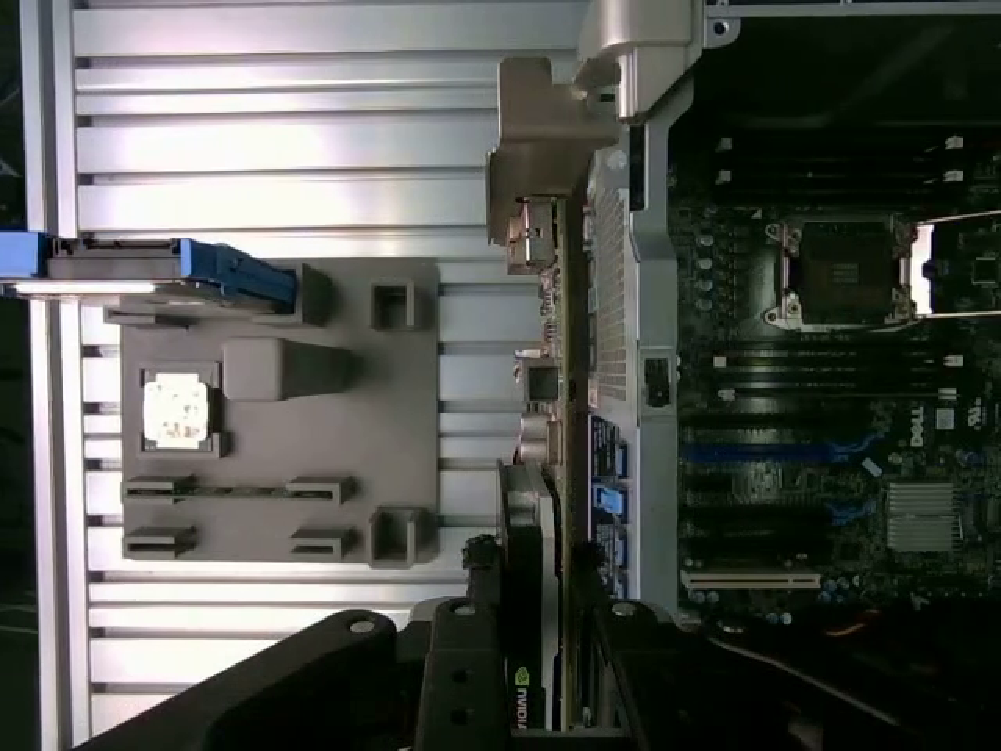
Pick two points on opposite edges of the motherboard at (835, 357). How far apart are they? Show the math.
Physical size: about 30.5 cm
Edge pixels: (835, 132), (835, 606)
Size in pixels = 606 - 132 = 474 px
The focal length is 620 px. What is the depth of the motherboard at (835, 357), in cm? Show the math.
Distance = focal length * physical size / size in pixels = 620 * 30.5 / 474 = 39.9 cm
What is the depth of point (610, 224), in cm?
31.2
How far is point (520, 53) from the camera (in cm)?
41.0
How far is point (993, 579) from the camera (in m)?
0.400
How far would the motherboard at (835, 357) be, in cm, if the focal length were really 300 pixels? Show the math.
Distance = focal length * physical size / size in pixels = 300 * 30.5 / 474 = 19.3 cm
